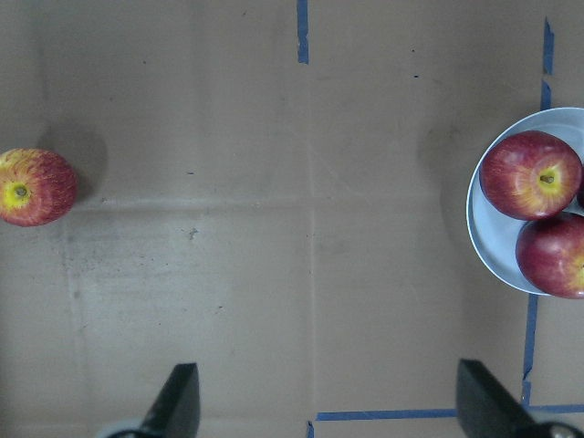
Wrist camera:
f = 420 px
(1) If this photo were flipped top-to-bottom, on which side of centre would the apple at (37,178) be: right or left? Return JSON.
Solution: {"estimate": "left"}
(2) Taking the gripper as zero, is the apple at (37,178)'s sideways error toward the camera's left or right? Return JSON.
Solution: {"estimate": "left"}
